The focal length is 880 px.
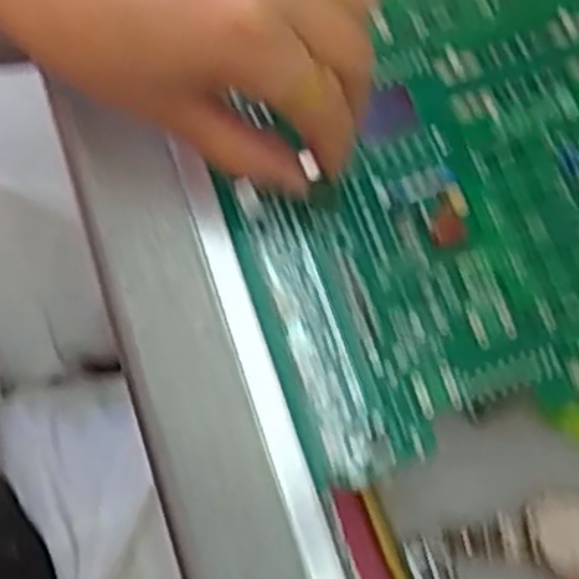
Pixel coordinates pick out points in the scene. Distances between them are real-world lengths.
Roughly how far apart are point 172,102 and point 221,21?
33 mm

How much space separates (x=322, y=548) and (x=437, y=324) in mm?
84

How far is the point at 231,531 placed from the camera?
282 mm

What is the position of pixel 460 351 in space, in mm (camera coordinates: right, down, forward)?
(59, 21, 305)

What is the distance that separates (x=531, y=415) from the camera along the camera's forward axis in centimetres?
37.2

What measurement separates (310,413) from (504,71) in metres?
0.146

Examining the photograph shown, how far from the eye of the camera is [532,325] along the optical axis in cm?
30.5

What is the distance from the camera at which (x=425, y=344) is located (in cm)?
30.6

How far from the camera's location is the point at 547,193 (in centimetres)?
31.7

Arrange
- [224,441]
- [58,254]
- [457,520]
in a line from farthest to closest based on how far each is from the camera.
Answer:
[58,254] → [457,520] → [224,441]

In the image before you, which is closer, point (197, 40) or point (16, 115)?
point (197, 40)

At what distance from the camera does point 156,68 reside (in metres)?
0.253

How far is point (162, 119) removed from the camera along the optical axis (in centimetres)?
27.1

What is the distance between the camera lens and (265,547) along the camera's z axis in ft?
0.921

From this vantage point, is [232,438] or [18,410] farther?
[18,410]

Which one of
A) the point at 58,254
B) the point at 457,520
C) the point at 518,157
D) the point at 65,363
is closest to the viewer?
the point at 518,157

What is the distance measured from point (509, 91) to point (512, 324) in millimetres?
87

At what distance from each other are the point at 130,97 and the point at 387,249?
0.345 feet

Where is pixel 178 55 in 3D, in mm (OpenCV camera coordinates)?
(-32, -67, 248)

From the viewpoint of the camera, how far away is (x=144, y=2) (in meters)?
0.245

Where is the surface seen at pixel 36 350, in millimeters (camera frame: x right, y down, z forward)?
(-142, 34, 497)

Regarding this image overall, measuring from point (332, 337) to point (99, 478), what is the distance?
19.3cm

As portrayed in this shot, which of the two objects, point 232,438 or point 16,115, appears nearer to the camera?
point 232,438
